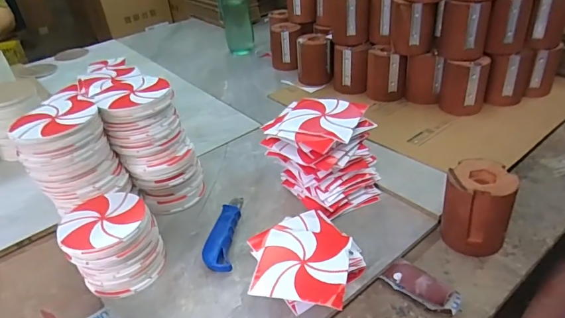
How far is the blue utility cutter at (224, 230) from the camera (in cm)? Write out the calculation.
Edges: (232, 198), (221, 272)
Real size parallel to the image plane: about 10.3 cm
Size in pixels = sqrt((232 - 221)^2 + (272 - 198)^2) = 75 px
Focal length: about 410 px
Distance from the camera = focal length * real size / size in pixels = 410 * 10.3 / 75 = 56.3 cm
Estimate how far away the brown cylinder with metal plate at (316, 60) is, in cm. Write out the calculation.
Edges: (313, 33), (315, 86)
Real size parallel to the image plane: about 12.4 cm
Size in pixels = sqrt((315 - 313)^2 + (86 - 33)^2) = 53 px
Distance from the camera = focal length * real size / size in pixels = 410 * 12.4 / 53 = 95.9 cm
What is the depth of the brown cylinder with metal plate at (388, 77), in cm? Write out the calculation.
Edges: (386, 45), (386, 101)
Real size parallel to the image plane: about 11.8 cm
Size in pixels = 101 - 45 = 56 px
Distance from the camera = focal length * real size / size in pixels = 410 * 11.8 / 56 = 86.4 cm
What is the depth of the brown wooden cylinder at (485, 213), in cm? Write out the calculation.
Edges: (480, 158), (480, 257)
Real size parallel to the image plane: about 12.6 cm
Size in pixels = 257 - 158 = 99 px
Distance from the camera = focal length * real size / size in pixels = 410 * 12.6 / 99 = 52.2 cm
